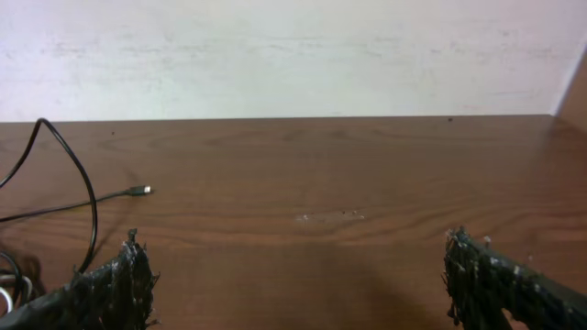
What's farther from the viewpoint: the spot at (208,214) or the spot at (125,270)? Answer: The spot at (208,214).
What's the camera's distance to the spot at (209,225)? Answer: 34.9 cm.
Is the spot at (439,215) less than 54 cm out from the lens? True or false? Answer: True.
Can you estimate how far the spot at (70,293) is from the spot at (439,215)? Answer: 37.0 cm.
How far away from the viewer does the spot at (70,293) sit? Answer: 6.9 cm.
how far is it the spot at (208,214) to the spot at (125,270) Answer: 28.6 cm.
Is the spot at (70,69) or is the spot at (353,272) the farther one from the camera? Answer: The spot at (70,69).
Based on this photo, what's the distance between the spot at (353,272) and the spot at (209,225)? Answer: 17.1 cm.
